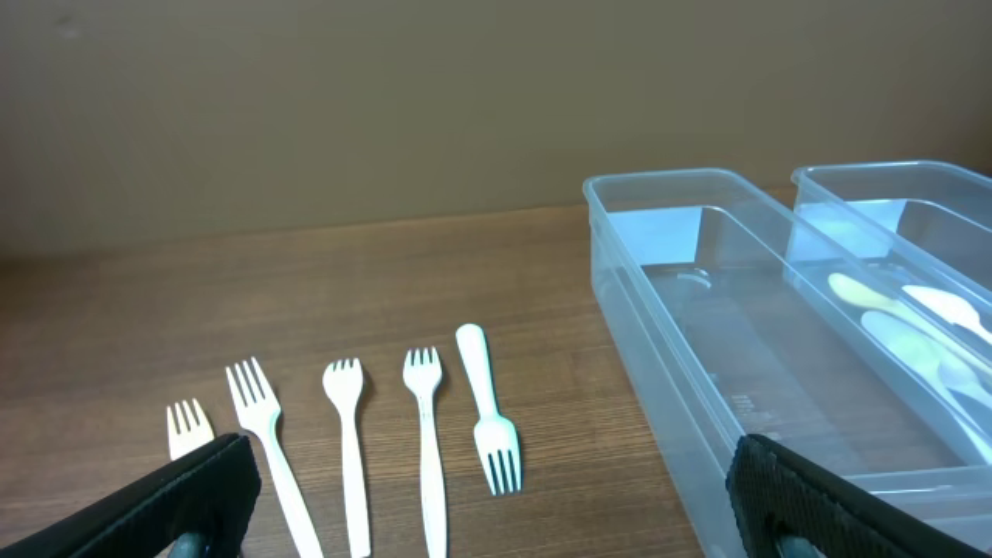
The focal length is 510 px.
How big is the gap between the gripper tips and the white fork near column 256, row 403? Give it in cm. Round it.
=> Around 32 cm
